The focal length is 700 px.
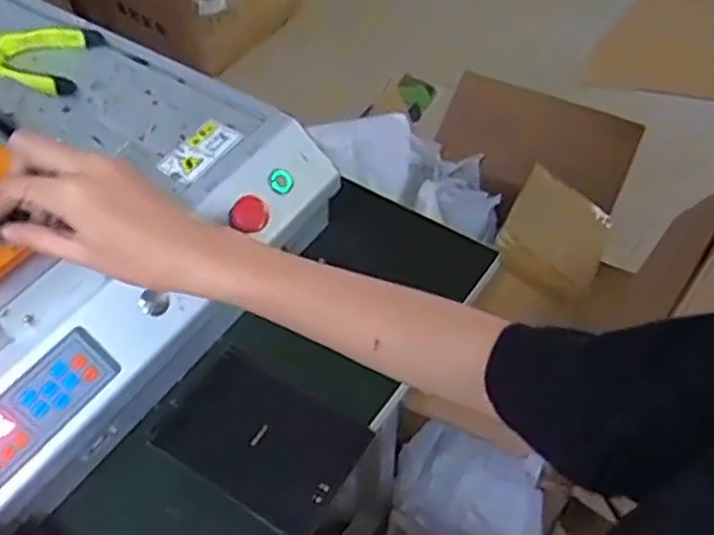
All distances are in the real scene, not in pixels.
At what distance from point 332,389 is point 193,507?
0.14m

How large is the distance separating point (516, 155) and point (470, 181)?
8.7 cm

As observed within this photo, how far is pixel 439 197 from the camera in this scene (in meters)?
1.11

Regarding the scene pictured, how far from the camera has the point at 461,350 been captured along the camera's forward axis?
1.480ft

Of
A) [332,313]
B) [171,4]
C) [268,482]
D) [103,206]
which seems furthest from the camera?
[171,4]

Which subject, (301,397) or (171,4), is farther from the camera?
(171,4)

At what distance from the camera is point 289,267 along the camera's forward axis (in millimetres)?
448

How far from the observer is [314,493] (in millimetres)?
514

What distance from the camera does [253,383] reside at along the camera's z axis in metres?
0.56

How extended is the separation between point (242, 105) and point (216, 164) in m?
0.08

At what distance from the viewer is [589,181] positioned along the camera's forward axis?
3.960ft

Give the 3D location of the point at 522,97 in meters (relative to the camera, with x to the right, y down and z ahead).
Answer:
(0.260, -0.268, 1.134)

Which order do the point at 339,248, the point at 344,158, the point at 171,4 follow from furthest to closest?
the point at 171,4
the point at 344,158
the point at 339,248

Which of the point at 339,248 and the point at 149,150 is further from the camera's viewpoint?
the point at 339,248

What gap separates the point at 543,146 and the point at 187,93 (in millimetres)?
703

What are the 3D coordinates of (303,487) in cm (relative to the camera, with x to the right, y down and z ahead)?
(-4.0, 16.5, 52.0)

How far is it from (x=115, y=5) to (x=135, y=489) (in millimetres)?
1830

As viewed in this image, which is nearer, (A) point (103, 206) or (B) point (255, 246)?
(A) point (103, 206)

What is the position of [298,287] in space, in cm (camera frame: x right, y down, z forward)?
(-3.7, 1.3, 44.1)

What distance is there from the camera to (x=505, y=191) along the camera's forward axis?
1176mm

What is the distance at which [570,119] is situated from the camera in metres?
1.13

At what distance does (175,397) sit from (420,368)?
0.722 feet

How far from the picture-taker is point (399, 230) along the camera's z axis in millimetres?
675
